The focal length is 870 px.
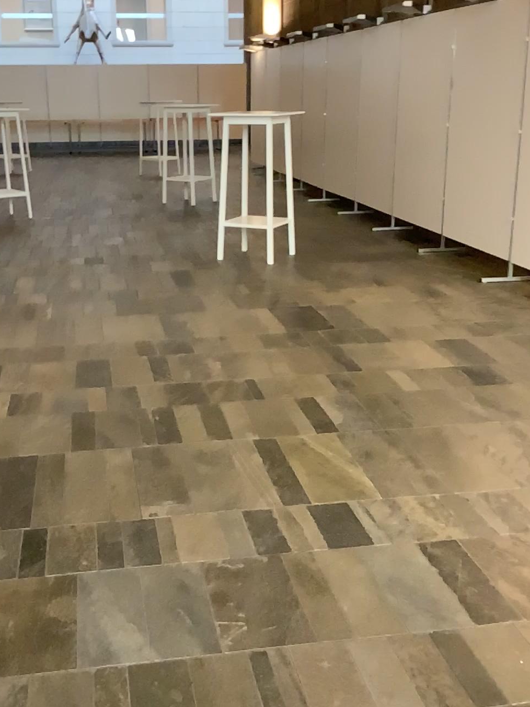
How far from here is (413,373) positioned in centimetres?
436

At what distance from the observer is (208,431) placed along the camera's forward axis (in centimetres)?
364

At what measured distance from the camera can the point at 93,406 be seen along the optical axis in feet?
12.8

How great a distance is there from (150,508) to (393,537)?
82cm

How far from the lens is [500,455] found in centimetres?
344

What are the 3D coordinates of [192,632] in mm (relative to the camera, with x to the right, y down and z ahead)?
(-194, 740, 2323)

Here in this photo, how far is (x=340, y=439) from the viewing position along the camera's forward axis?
3.57 meters

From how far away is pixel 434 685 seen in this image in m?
2.12

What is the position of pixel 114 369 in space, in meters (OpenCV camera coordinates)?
(-0.76, 0.08, 4.38)

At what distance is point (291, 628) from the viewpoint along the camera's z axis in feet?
7.68

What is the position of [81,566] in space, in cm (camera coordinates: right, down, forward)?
(-55, 64, 262)

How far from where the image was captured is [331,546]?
2.75m

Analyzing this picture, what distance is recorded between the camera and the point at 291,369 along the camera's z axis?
4413mm
